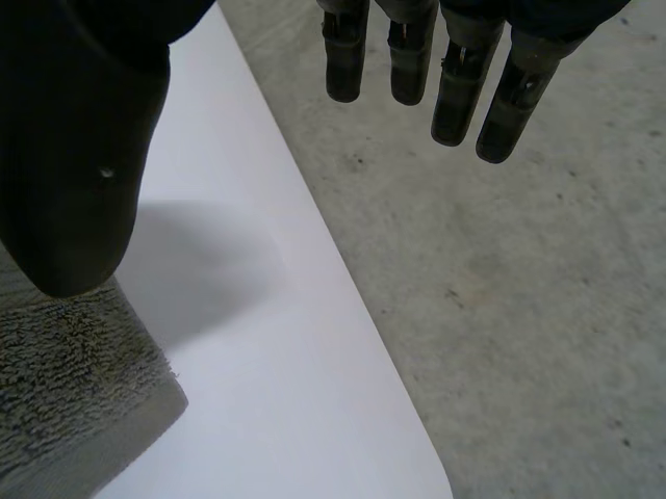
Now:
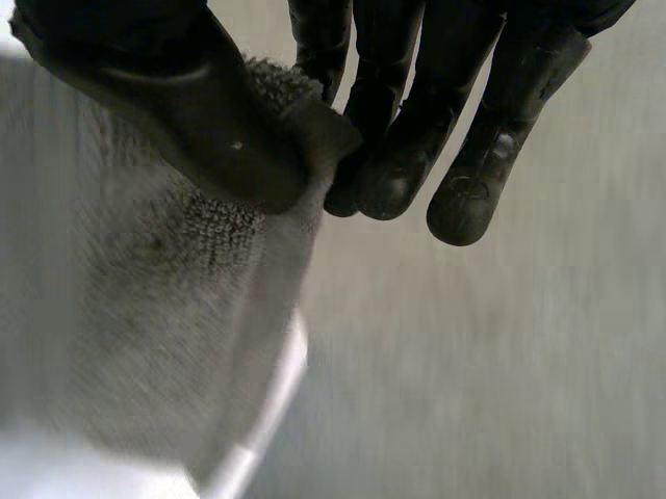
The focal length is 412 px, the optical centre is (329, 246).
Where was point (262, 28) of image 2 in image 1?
[398, 134]
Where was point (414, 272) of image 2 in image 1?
[592, 414]
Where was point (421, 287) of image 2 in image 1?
[603, 433]
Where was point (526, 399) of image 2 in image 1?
out of view
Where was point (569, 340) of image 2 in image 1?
out of view
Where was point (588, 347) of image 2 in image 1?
out of view
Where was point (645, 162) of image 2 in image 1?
out of view
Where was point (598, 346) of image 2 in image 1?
out of view
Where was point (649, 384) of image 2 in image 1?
out of view
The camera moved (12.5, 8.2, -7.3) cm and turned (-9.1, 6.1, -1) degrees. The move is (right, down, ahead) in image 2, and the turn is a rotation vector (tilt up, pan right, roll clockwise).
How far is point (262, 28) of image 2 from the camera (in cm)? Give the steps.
Same point in image 1: (398, 134)
Lens distortion: small
Corrected for the turn = (398, 134) rotated by (9.1, -6.1, 1) degrees = (359, 63)
Parallax in x = 359 - 262 = 97 px
Pixels from centre = 359 - 329 = 30 px
Depth = (focal length * move right - pixels from centre * move ahead) / parallax = (412 * 12.5 - 30 * (-7.3)) / 97 = (5150 - (-219)) / 97 = 5369 / 97 = 55.4 cm
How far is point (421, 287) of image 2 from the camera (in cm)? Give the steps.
Same point in image 1: (603, 433)
Lens distortion: small
Corrected for the turn = (603, 433) rotated by (9.1, -6.1, 1) degrees = (529, 354)
Parallax in x = 529 - 421 = 108 px
Pixels from centre = 529 - 329 = 200 px
Depth = (focal length * move right - pixels from centre * move ahead) / parallax = (412 * 12.5 - 200 * (-7.3)) / 108 = (5150 - (-1460)) / 108 = 6610 / 108 = 61.2 cm
